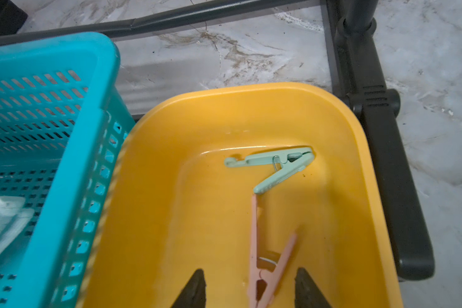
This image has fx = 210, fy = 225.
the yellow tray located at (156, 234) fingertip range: 0.11 metres
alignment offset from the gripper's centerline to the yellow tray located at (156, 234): 0.08 metres to the left and 0.04 metres down
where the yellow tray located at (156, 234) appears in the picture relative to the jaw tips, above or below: above
